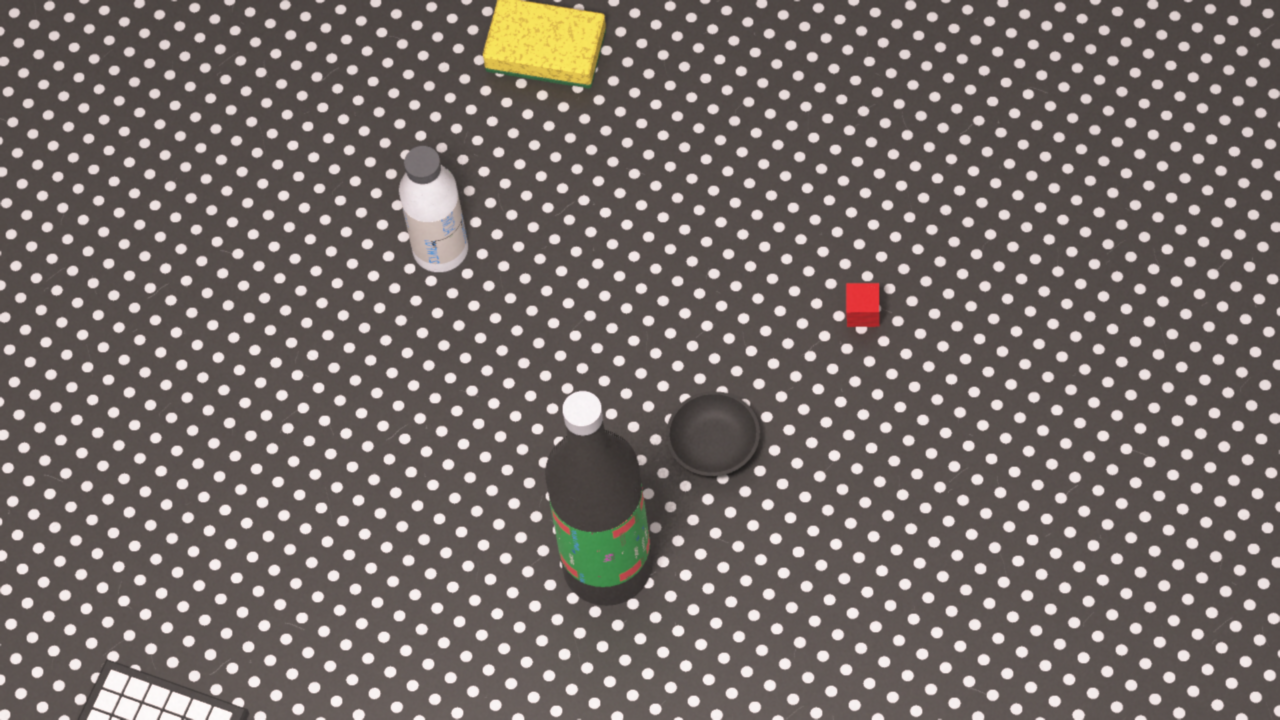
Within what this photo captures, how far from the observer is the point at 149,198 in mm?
3817

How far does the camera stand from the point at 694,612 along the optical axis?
142.07 inches

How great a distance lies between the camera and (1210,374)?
3.679 metres

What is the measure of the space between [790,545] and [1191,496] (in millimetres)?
340

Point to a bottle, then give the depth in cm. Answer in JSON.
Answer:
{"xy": [432, 211], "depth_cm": 367.0}

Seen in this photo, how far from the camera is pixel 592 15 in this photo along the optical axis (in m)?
3.841

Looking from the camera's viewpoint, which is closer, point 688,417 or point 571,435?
point 571,435

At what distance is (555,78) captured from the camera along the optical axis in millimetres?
3836

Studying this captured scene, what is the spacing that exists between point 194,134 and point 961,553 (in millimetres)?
792

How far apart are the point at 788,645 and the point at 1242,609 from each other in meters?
0.378

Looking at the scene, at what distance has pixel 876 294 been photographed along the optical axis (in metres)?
3.700

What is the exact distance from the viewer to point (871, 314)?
369.7 centimetres

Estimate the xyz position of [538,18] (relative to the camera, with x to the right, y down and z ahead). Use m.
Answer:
(-0.090, -0.304, 3.843)

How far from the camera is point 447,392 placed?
3.714m

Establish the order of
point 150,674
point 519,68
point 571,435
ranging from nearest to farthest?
point 571,435
point 150,674
point 519,68

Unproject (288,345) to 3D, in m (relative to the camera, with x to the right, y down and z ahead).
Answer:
(-0.305, -0.013, 3.743)

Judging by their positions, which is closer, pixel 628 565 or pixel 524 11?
pixel 628 565

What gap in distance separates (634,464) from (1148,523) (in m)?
0.464

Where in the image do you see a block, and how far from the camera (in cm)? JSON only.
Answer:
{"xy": [862, 304], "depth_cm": 369.7}
